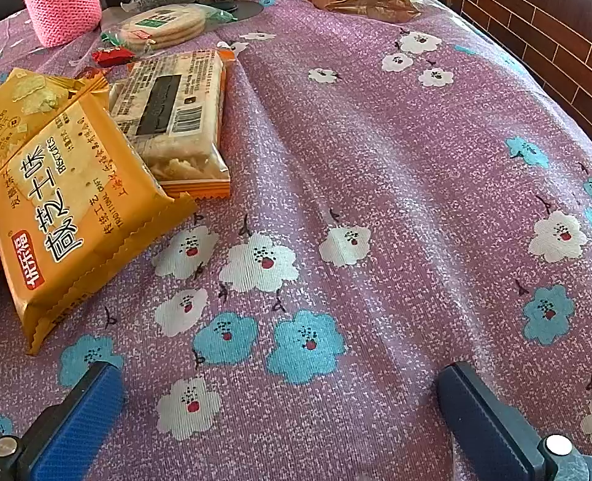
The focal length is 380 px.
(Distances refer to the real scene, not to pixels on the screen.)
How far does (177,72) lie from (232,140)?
68 mm

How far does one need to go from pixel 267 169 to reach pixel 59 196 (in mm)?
86

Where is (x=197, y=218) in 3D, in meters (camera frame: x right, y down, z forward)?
(-0.039, -0.009, 0.146)

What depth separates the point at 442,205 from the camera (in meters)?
0.148

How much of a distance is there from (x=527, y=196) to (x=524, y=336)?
6.3 centimetres

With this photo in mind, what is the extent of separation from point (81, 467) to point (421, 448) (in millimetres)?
91

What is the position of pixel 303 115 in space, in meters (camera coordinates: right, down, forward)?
(0.004, -0.064, 0.185)

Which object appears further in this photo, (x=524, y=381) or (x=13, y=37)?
(x=13, y=37)

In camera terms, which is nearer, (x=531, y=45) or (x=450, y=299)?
(x=450, y=299)

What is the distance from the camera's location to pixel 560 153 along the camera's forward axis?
15.5cm

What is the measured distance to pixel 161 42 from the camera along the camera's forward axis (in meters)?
0.256

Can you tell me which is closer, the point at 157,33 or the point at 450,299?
the point at 450,299

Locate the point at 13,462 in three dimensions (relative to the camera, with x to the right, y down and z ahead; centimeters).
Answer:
(-5.8, 4.6, 5.2)

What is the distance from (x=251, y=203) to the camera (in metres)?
0.147

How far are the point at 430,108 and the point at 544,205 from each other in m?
0.081

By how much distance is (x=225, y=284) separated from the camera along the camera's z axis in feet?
0.412

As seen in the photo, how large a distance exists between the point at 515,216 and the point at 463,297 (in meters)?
0.047

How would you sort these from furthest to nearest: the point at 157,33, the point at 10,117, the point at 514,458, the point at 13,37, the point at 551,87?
the point at 551,87 → the point at 13,37 → the point at 157,33 → the point at 10,117 → the point at 514,458

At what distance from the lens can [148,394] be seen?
0.103 meters

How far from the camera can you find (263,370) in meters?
0.107

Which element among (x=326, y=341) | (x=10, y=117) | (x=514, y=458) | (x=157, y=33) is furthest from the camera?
(x=157, y=33)

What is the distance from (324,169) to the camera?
16.2 cm

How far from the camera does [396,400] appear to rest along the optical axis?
0.099 metres
